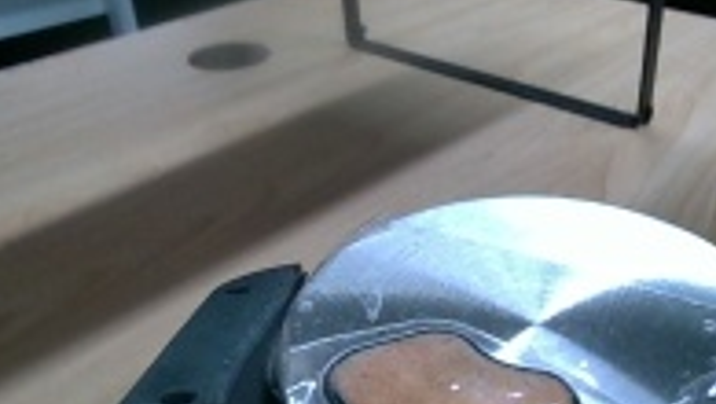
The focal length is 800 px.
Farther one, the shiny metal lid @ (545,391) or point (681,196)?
point (681,196)
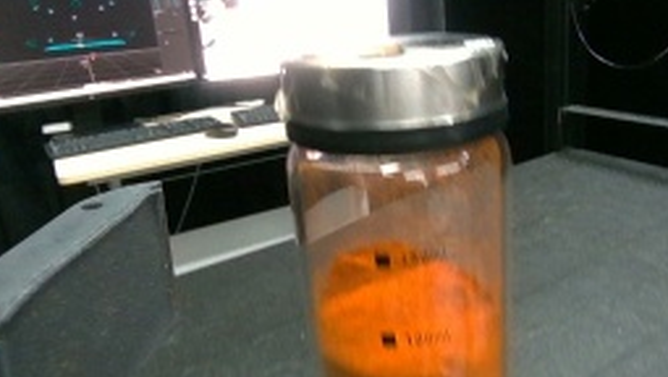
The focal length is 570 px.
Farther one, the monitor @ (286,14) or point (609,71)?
the monitor @ (286,14)
